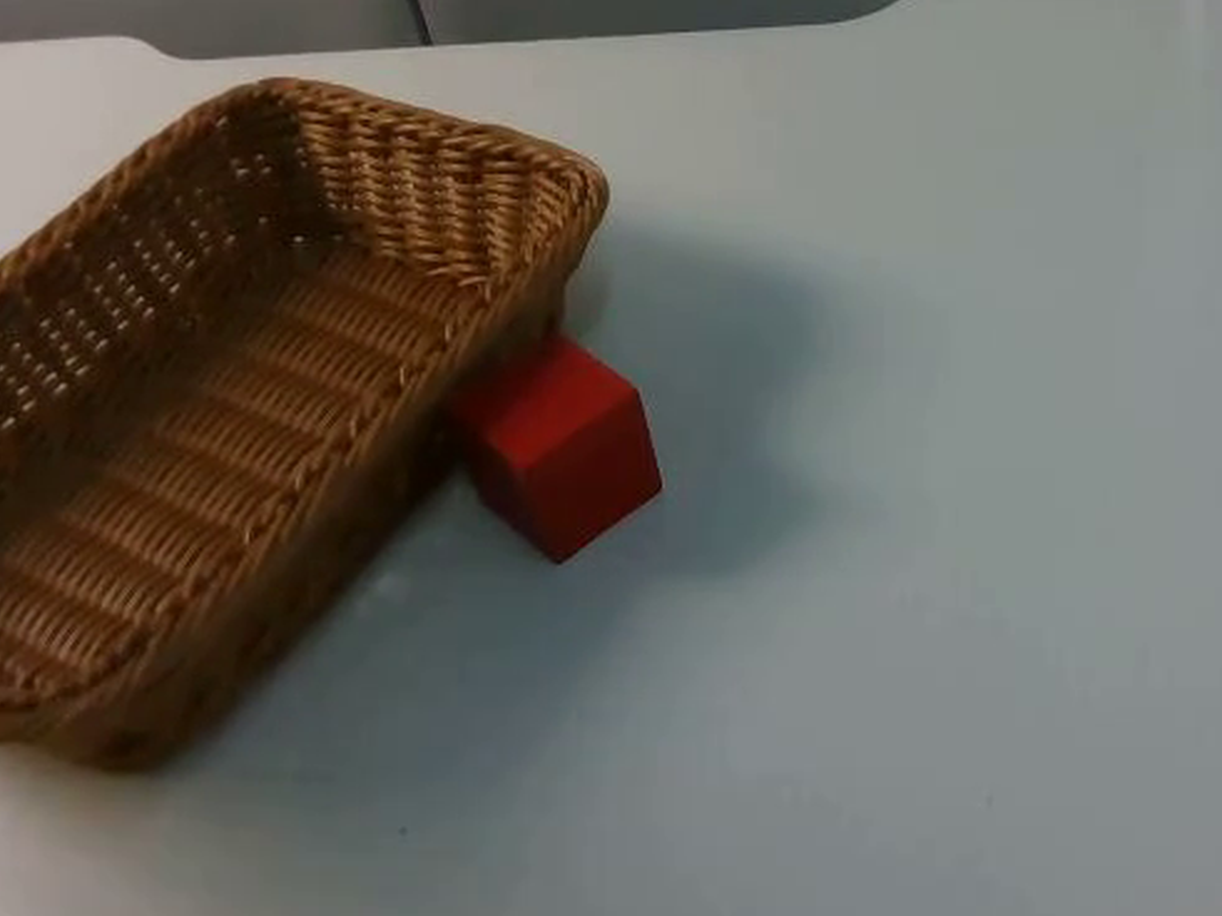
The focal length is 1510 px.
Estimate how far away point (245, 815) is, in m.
0.468
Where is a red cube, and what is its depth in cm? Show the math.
Position in the image: (553, 421)
Edge pixels: (505, 363), (612, 523)
Size in the image = sqrt((612 - 505)^2 + (523 - 363)^2) = 192 px
Physical size: about 6.5 cm
Depth = focal length * physical size / size in the image = 1510 * 6.5 / 192 = 51.1 cm
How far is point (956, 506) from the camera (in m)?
0.518
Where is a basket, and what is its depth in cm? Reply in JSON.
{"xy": [225, 344], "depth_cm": 61.0}
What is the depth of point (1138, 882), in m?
0.417
